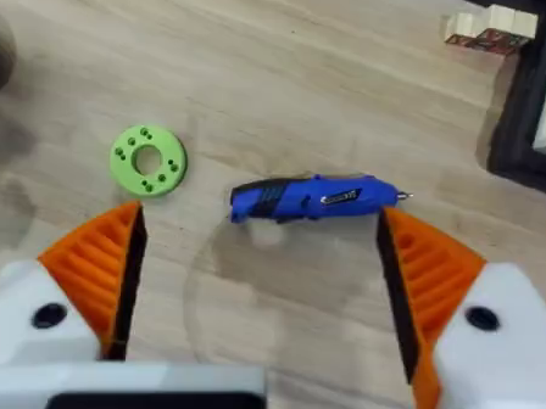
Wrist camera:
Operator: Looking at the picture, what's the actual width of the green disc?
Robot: 90 mm.
